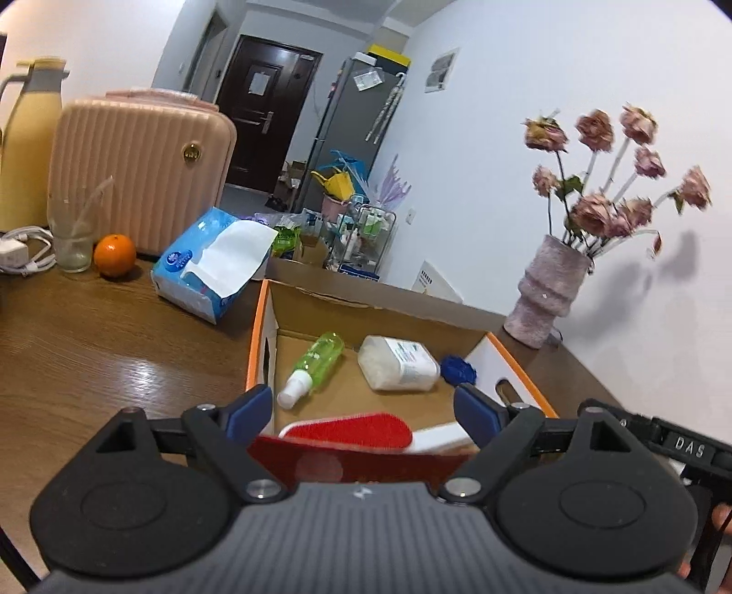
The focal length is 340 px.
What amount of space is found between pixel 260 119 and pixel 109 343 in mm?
4579

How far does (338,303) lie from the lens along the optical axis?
419 millimetres

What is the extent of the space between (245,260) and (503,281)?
0.995 metres

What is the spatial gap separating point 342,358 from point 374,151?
2.859 metres

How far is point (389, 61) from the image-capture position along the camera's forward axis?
8.355 ft

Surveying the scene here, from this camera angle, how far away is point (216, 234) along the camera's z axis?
40.3 cm

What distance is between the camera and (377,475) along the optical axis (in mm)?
239

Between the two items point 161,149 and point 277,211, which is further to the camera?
point 277,211

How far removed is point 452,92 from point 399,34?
6.199 ft

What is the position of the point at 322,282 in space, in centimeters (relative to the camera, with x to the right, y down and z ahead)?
(-7.5, -4.2, 61.5)

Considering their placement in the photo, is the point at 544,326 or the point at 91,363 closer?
the point at 91,363

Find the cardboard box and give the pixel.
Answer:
(263, 329)

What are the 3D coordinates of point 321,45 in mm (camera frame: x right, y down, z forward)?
(-571, -3448, 3553)

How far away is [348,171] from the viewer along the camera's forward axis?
2.619 m

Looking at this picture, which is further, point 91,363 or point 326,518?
point 91,363

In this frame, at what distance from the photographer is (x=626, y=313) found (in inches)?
25.60

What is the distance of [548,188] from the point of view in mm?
616

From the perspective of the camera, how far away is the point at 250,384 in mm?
228
